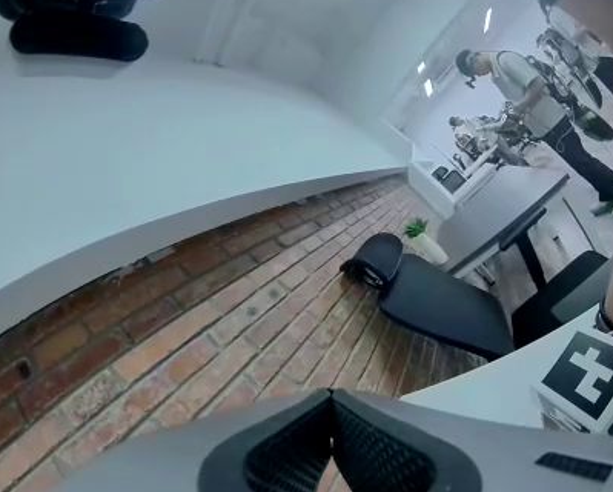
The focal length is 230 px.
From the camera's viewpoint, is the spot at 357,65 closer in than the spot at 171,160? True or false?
False.
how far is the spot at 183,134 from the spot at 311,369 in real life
760 mm.
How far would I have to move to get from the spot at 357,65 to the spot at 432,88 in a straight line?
2513 mm.
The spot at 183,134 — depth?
654 mm.
